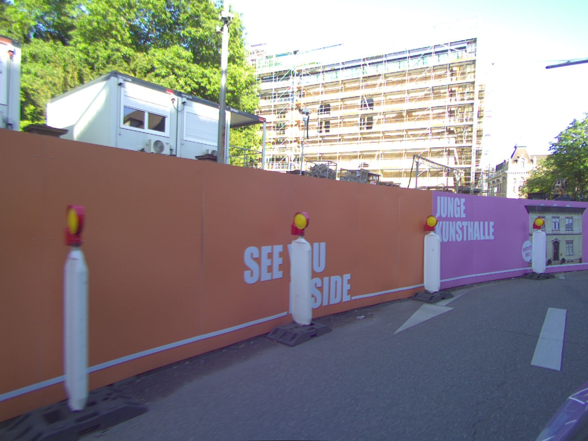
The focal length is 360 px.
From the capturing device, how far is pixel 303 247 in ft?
14.9

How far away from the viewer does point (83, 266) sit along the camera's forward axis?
9.52ft

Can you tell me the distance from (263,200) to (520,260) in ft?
26.5

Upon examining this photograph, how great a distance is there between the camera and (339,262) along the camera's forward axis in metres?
5.55

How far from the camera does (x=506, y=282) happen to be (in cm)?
850

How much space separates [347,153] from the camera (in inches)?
1711

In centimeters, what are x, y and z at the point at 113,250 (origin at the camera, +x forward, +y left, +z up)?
(310, 154, -25)

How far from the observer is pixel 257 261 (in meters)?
4.36

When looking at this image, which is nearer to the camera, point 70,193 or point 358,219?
point 70,193

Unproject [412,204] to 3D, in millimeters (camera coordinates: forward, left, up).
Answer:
(6832, -2216, 284)

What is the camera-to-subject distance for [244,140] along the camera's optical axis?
111ft

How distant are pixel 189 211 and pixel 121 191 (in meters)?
0.72

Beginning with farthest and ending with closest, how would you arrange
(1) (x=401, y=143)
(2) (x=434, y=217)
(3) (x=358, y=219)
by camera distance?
(1) (x=401, y=143) → (2) (x=434, y=217) → (3) (x=358, y=219)

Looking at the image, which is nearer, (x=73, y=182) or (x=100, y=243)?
(x=73, y=182)

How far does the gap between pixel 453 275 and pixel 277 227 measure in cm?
489

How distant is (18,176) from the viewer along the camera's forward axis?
251 centimetres

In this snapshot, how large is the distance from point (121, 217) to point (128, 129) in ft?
34.3

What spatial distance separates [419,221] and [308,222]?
10.8ft

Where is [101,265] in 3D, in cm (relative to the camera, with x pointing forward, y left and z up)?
(302, 160, -36)

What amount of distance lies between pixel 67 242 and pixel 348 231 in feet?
13.0

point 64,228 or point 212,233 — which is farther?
point 212,233

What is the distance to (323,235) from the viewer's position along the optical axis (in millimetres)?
5354

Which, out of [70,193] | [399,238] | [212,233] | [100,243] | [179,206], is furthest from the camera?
[399,238]
